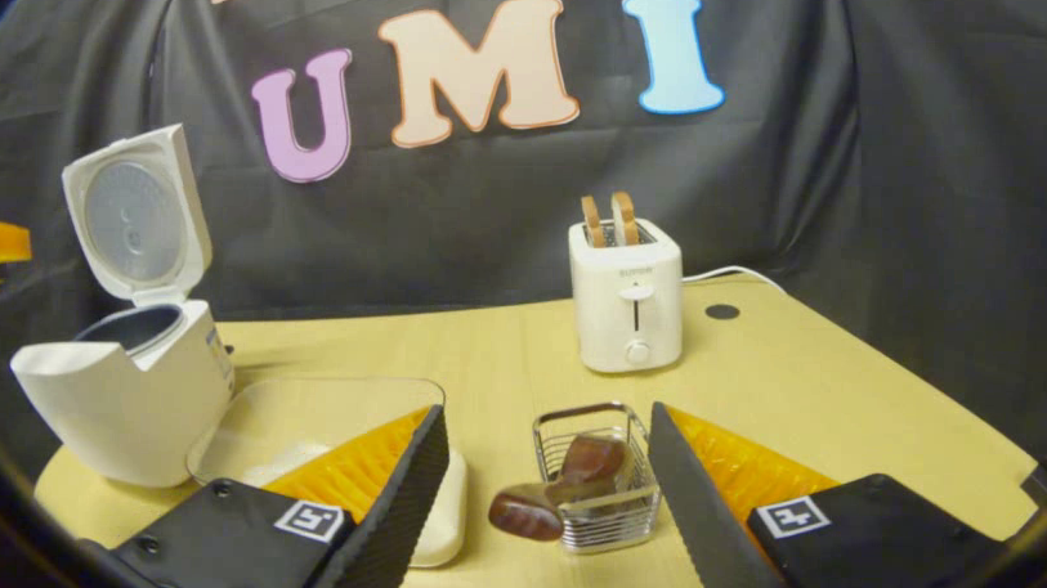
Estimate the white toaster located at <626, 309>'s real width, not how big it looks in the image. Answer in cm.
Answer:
~12.6 cm
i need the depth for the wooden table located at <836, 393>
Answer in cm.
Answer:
~37.3 cm
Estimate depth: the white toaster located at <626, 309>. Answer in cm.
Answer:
~45.9 cm
